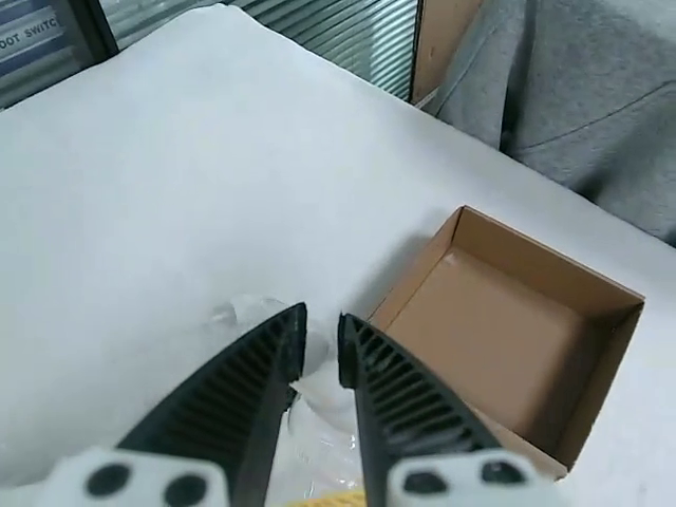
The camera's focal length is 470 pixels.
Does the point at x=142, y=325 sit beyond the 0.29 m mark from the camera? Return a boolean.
true
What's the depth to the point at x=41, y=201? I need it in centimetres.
The camera is 46.5 cm from the point at x=41, y=201.
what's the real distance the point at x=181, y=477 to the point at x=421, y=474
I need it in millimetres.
Around 37 mm.
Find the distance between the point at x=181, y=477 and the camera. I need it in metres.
Roughly 0.070 m from the viewpoint.
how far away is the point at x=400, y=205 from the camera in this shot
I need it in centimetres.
Depth: 45.7 cm.
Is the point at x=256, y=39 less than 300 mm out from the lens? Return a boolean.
false
